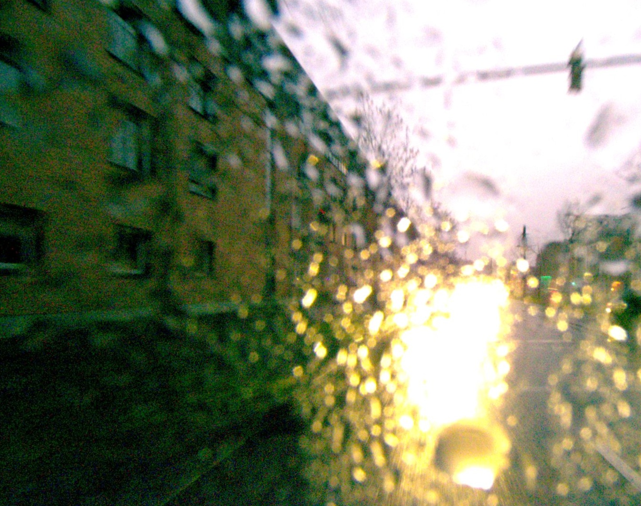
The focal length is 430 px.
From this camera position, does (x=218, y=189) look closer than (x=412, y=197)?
Yes

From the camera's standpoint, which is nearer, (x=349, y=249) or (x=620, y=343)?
(x=620, y=343)

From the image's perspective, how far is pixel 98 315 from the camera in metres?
14.0

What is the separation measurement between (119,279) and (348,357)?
26.6ft

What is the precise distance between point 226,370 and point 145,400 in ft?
9.29

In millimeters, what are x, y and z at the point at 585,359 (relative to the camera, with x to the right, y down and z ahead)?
(5350, 2122, 7613)

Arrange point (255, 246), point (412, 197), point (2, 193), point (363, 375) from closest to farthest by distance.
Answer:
point (363, 375), point (2, 193), point (255, 246), point (412, 197)

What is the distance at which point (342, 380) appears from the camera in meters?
7.80

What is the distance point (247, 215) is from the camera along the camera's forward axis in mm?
22451

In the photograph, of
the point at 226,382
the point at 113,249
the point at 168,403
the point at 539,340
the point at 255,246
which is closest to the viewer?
the point at 168,403

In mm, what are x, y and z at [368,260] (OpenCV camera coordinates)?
(5665, 874, 48255)

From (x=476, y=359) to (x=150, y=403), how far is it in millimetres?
5902

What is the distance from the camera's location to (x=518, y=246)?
2067 inches

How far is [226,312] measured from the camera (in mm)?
20342

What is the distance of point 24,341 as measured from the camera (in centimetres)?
1199

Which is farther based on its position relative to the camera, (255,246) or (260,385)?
(255,246)

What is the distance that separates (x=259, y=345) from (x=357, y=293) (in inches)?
1279

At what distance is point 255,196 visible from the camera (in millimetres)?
23369

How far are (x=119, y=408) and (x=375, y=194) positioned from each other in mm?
14745

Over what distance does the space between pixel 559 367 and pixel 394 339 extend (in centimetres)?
646

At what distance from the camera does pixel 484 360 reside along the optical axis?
8334 millimetres

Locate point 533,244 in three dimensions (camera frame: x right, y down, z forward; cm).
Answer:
(2147, -106, 3999)

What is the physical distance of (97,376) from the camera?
307 inches
